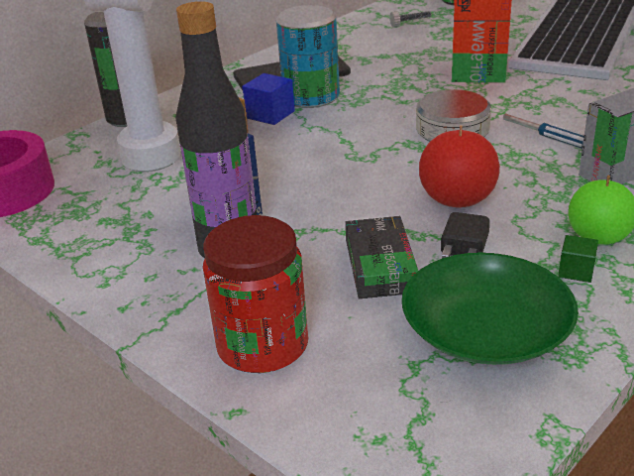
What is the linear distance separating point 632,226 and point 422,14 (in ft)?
2.083

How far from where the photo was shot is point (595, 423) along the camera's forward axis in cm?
57.4

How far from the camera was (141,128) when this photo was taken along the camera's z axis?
35.11 inches

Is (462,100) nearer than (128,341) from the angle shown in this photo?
No

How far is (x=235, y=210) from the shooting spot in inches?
28.64

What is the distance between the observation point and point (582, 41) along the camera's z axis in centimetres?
111.3

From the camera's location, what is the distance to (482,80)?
3.467 ft

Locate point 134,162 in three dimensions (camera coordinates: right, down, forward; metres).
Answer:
(-0.203, -0.084, 0.901)

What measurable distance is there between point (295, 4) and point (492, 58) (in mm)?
407

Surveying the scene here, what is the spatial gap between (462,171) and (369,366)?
23.2cm

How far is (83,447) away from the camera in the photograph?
1309mm

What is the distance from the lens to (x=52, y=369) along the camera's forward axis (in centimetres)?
120.5

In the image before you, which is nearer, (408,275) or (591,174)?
(408,275)

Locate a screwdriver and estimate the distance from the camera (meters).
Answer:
[551, 131], 0.910 meters

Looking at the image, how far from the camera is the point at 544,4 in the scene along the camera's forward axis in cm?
129.7

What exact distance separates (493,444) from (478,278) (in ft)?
0.576

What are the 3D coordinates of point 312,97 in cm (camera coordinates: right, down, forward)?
(-0.6, -17.5, 101.3)

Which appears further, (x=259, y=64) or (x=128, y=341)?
(x=259, y=64)

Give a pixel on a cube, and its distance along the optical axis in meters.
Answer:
[268, 98], 0.972 meters
